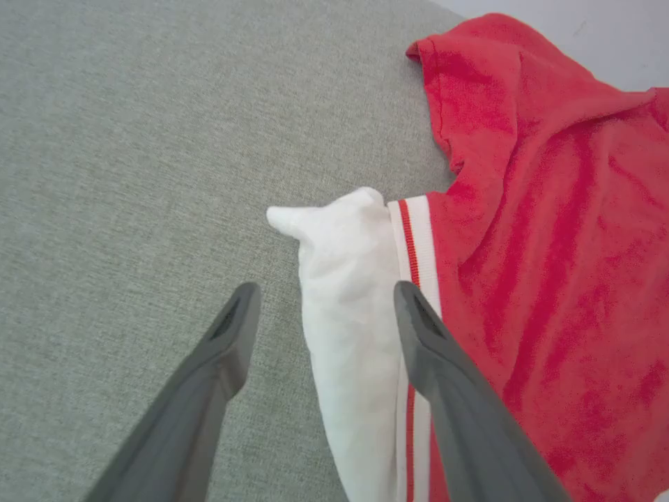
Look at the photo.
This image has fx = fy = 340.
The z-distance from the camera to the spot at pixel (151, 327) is five inches.
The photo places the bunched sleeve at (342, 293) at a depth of five inches.
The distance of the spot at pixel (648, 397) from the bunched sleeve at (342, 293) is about seven inches.
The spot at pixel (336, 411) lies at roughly five inches from the camera.
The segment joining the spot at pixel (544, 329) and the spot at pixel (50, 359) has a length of eight inches.
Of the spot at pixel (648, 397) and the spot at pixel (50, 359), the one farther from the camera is the spot at pixel (648, 397).
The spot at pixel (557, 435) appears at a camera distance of six inches.
